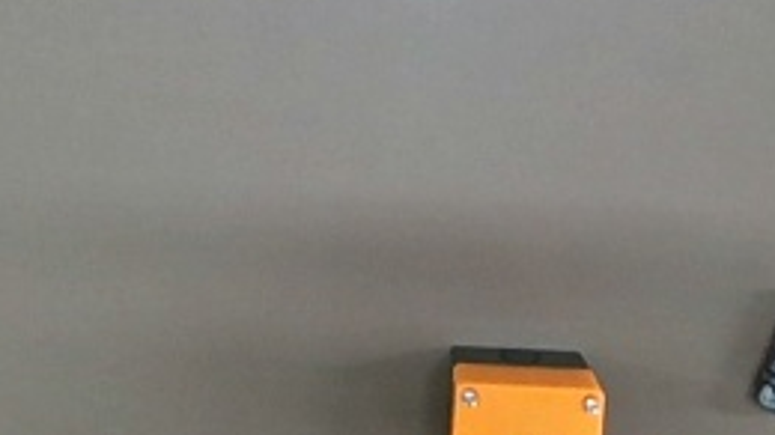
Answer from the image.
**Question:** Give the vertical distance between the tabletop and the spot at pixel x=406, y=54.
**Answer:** 0.000m

